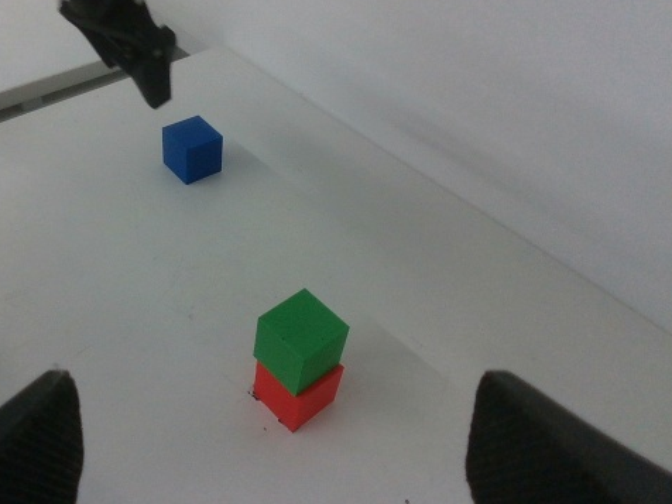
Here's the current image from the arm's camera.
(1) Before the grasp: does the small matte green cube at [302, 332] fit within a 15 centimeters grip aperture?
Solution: Yes
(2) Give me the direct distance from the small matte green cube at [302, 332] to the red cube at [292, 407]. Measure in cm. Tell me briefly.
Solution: 7.4 centimeters
